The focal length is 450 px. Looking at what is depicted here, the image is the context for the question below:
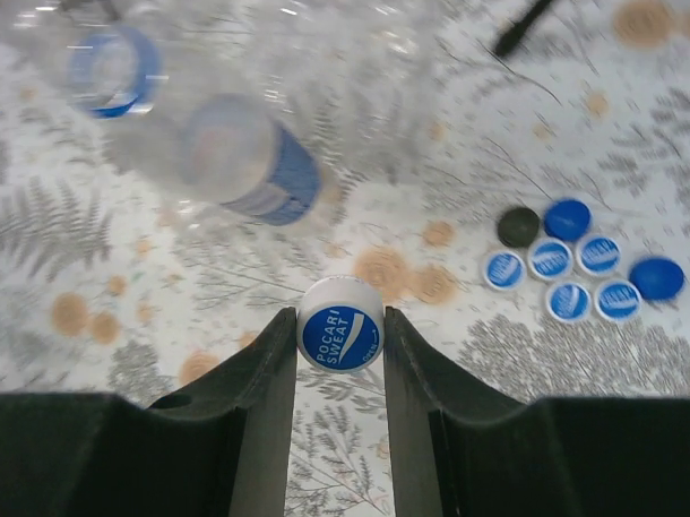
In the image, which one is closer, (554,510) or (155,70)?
(554,510)

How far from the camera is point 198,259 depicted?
15.00 inches

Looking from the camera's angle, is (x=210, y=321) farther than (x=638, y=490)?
Yes

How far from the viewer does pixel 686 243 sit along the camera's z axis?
0.299m

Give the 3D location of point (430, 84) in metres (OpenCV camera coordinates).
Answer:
(0.067, -0.137, 0.348)

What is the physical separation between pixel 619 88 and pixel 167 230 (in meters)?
0.374

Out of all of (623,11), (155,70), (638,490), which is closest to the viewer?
(638,490)

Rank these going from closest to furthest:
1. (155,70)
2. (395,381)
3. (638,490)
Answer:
1. (638,490)
2. (395,381)
3. (155,70)

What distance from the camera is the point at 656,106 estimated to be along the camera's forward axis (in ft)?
1.020

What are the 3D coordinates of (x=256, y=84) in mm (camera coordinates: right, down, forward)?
(-76, -150, 383)

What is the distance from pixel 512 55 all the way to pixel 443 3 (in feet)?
0.232

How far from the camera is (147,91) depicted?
0.484 feet

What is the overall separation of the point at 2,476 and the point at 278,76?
1.275 feet

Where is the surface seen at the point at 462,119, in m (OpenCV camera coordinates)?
(0.090, -0.107, 0.341)

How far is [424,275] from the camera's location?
0.337 m

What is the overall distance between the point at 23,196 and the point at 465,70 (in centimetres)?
42.5

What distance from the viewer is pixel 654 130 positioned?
1.016 ft

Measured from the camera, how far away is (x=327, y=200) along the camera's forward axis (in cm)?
35.9

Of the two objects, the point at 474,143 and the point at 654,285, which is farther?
the point at 474,143

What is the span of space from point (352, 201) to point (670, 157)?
0.747ft

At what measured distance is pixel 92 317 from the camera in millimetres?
401

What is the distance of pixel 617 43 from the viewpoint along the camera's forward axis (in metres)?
0.320

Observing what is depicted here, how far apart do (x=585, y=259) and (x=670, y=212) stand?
70 mm
